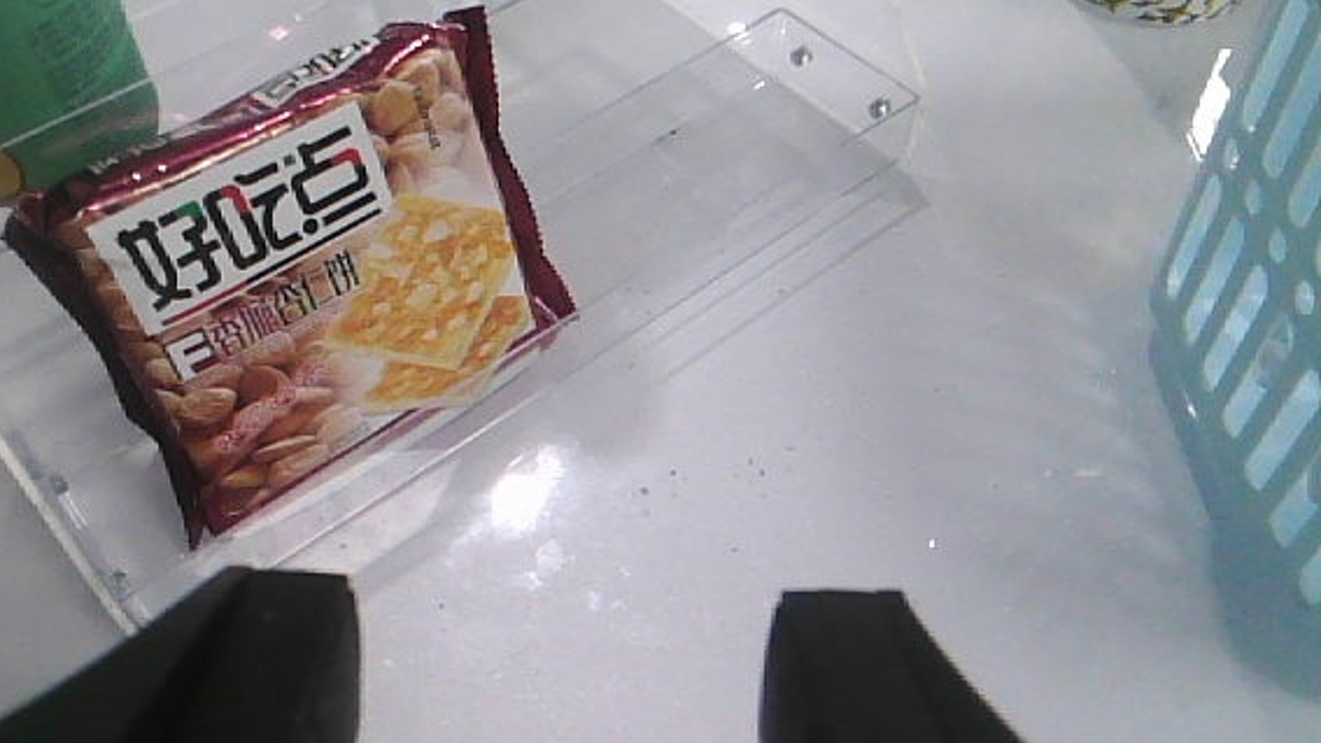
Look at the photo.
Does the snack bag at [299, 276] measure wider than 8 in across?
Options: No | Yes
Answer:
No
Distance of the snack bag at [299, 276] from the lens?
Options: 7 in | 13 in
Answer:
13 in
